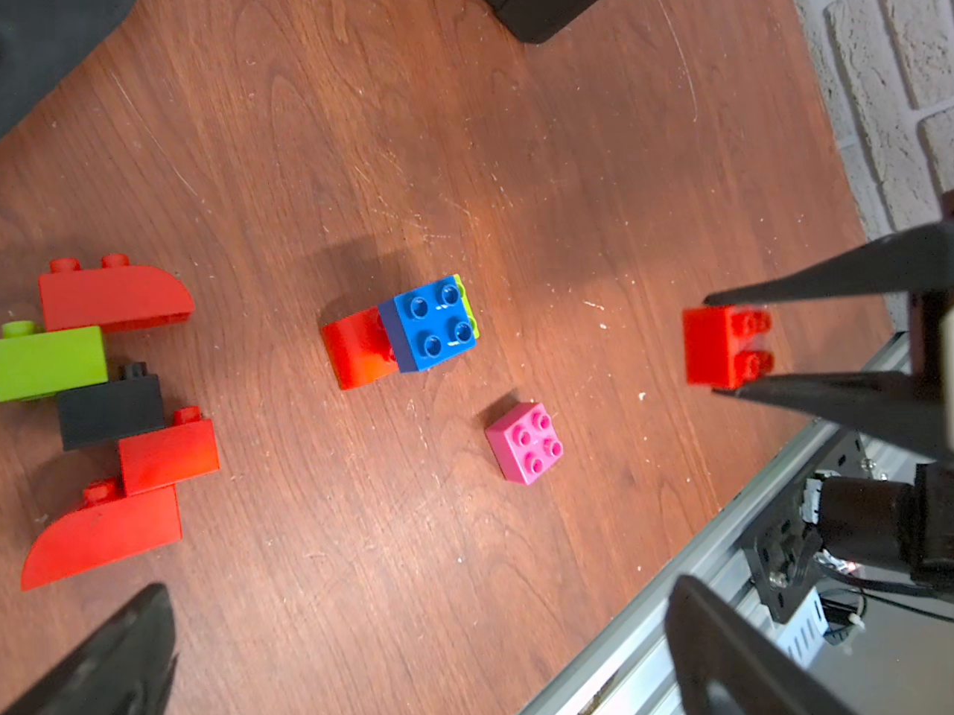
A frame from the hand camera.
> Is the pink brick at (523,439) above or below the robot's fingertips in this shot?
Above.
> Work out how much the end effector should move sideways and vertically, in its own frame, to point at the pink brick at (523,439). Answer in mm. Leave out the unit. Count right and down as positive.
54, 96
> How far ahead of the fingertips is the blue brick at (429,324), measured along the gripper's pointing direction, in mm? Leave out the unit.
125
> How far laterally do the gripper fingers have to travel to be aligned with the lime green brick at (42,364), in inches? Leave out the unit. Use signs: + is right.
-5.1
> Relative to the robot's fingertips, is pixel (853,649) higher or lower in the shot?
Lower.
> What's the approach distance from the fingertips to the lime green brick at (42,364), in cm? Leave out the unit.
8.1
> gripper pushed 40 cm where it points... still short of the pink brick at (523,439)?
No.
